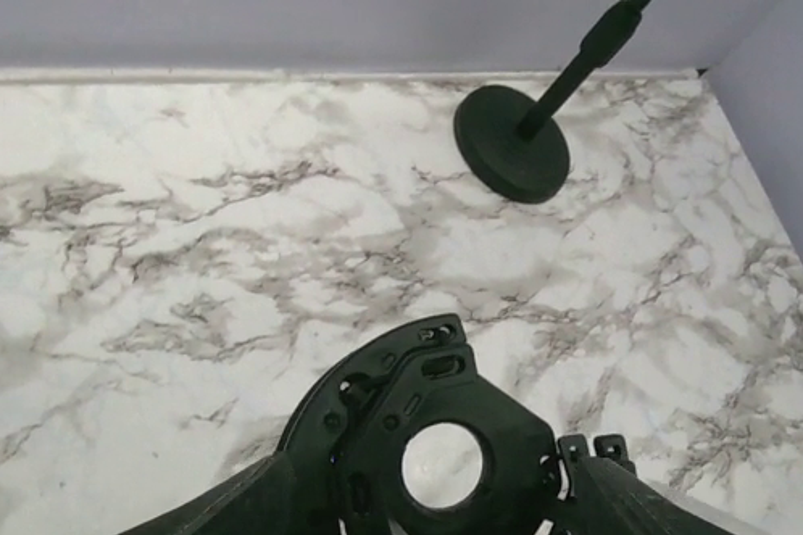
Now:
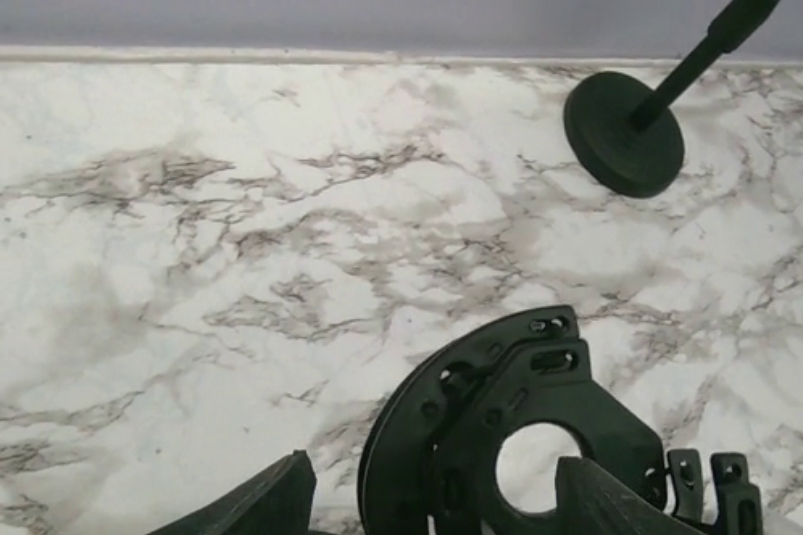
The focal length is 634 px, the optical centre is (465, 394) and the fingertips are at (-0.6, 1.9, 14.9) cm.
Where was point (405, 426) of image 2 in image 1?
[310, 438]
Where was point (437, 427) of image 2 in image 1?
[340, 437]
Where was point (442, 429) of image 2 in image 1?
[345, 438]
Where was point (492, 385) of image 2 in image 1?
[388, 393]
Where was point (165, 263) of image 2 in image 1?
[55, 291]
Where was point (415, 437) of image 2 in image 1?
[320, 448]
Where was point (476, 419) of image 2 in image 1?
[376, 426]
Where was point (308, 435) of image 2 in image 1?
[221, 455]
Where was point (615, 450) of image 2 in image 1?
[511, 442]
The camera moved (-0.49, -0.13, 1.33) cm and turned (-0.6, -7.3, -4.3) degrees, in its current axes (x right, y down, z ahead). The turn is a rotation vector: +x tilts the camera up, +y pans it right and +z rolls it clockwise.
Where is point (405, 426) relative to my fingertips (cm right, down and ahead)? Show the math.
In image 1: (310, 438)
Lens distortion: small
Without the rotation = (310, 438) rotated by (0.6, 7.3, 4.3) degrees = (391, 422)
Parallax in x = 391 - 405 = -14 px
Pixels from centre = 391 - 465 = -74 px
Depth = (focal length * move right - pixels from centre * move ahead) / parallax = (634 * (-0.49) - (-74) * 1.33) / (-14) = (-310.66 - (-98.42)) / (-14) = -212.24 / (-14) = 15.2 cm
Right of the camera = (x - centre x) * depth / focal length = (405 - 465) * 15.2 / 634 = -1.4 cm
Down from the camera = (y - centre y) * depth / focal length = (426 - 394) * 15.2 / 634 = 0.8 cm
From the fingertips = (right, down, depth) - fingertips = (-1.4, 0.8, 15.2) - (-0.6, 1.9, 14.9) = (-0.8, -1.1, 0.3) cm
Would the fingertips close on that exact spot? maybe
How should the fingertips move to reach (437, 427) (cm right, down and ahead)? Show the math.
In image 1: (340, 437)
Lens distortion: small
Without the rotation = (340, 437) rotated by (0.6, 7.3, 4.3) degrees = (420, 423)
Parallax in x = 420 - 437 = -17 px
Pixels from centre = 420 - 465 = -45 px
Depth = (focal length * move right - pixels from centre * move ahead) / parallax = (634 * (-0.49) - (-45) * 1.33) / (-17) = (-310.66 - (-59.85)) / (-17) = -250.81 / (-17) = 14.8 cm
Right of the camera = (x - centre x) * depth / focal length = (437 - 465) * 14.8 / 634 = -0.7 cm
Down from the camera = (y - centre y) * depth / focal length = (427 - 394) * 14.8 / 634 = 0.8 cm
From the fingertips = (right, down, depth) - fingertips = (-0.7, 0.8, 14.8) - (-0.6, 1.9, 14.9) = (-0.1, -1.1, -0.1) cm
Would the fingertips close on that exact spot? maybe
